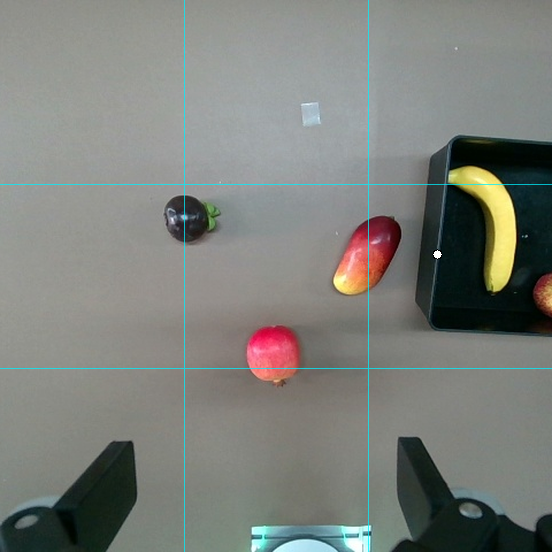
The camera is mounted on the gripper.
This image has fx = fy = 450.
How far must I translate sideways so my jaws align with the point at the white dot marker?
0.183 m right.
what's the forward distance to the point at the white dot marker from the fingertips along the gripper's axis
Roughly 0.392 m.
